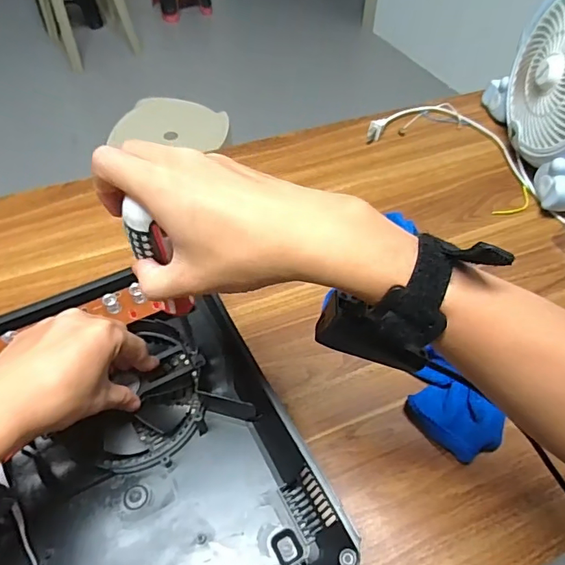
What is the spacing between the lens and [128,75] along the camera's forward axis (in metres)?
2.43

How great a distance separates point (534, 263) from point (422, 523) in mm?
359

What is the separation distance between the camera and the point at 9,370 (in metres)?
0.31

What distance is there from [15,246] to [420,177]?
20.24 inches

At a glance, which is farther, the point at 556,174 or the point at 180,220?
the point at 556,174

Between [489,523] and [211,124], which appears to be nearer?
[489,523]

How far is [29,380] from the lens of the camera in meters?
0.30

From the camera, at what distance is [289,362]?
48.4cm

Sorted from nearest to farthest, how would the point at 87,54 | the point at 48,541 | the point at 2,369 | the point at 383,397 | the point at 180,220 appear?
1. the point at 180,220
2. the point at 2,369
3. the point at 48,541
4. the point at 383,397
5. the point at 87,54

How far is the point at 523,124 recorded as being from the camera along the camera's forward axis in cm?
64.4

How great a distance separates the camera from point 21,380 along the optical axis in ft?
0.99

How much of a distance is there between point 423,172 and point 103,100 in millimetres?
2113

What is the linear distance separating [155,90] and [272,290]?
7.759 feet

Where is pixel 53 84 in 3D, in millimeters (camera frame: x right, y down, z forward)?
(-1017, -883, 2265)

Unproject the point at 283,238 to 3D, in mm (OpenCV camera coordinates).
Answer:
(1, -22, 245)

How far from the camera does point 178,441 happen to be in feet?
1.37

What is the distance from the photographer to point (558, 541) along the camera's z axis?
38.1cm

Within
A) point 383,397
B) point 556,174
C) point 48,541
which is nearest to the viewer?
point 48,541

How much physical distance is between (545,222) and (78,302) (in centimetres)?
56.8

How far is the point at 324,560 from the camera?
359 mm

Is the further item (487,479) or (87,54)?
(87,54)

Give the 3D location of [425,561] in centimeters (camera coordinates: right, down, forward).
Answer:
(11.9, 23.2, 37.5)

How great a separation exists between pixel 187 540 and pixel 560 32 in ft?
2.31
